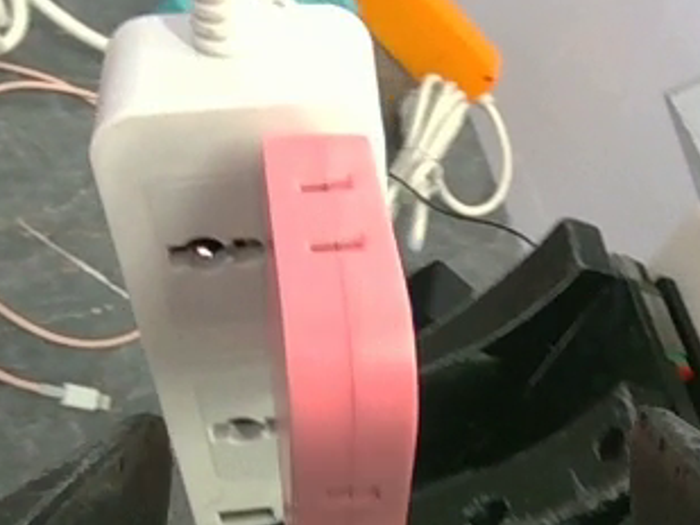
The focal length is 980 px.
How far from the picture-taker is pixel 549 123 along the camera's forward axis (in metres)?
0.756

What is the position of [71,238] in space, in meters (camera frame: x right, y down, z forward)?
(-0.123, -0.010, 0.444)

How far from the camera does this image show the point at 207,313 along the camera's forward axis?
0.606 feet

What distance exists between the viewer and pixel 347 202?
0.139 m

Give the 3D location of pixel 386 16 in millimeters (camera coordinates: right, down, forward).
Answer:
(26, -170, 690)

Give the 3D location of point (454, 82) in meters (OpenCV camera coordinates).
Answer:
(0.076, -0.128, 0.707)

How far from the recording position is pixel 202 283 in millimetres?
180

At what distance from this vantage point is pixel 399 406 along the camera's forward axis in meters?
0.124

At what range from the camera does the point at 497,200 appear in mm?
706

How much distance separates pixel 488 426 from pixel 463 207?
419 millimetres

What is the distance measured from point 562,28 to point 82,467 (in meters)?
0.692

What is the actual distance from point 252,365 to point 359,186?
6.5 cm

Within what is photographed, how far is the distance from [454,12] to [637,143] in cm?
16.3

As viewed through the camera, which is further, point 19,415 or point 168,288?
point 19,415

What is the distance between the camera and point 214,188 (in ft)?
0.549

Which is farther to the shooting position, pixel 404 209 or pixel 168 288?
pixel 404 209

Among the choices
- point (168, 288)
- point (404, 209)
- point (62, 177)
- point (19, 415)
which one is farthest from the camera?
point (404, 209)

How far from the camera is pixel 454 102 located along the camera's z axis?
0.661 m

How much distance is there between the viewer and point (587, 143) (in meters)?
0.733

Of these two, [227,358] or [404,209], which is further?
[404,209]

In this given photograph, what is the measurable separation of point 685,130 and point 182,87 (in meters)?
0.103

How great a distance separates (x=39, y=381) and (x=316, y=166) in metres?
0.289

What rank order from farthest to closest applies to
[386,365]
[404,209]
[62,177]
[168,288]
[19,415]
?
[404,209], [62,177], [19,415], [168,288], [386,365]
